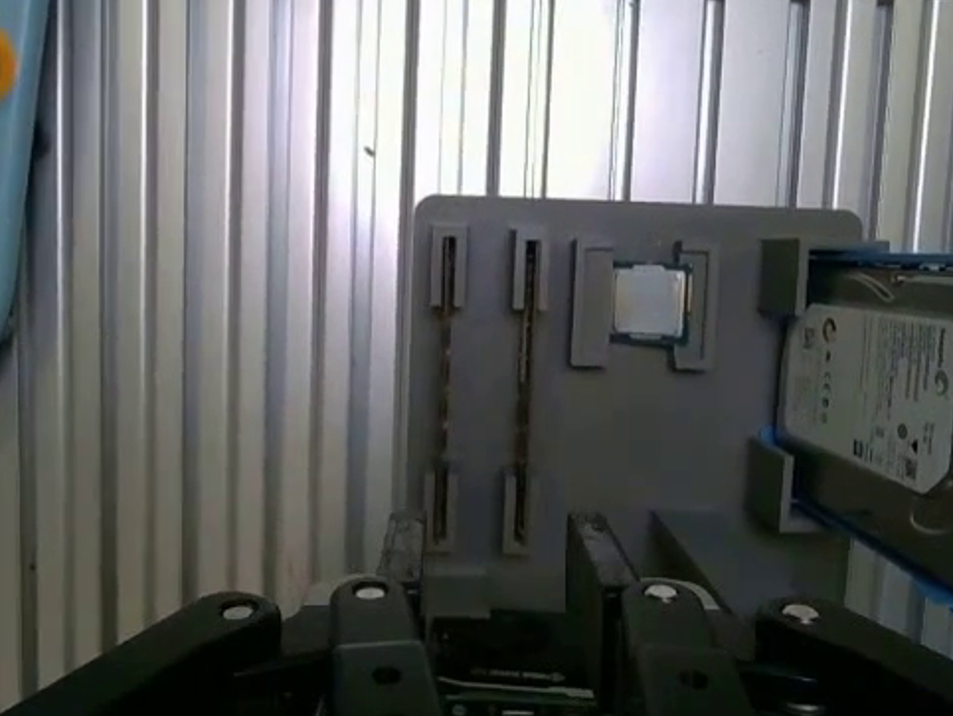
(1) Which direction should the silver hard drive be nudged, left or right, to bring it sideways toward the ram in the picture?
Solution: Left.
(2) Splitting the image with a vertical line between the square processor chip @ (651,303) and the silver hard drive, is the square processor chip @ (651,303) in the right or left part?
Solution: Left.
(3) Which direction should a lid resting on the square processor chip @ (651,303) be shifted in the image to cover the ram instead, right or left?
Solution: Left.
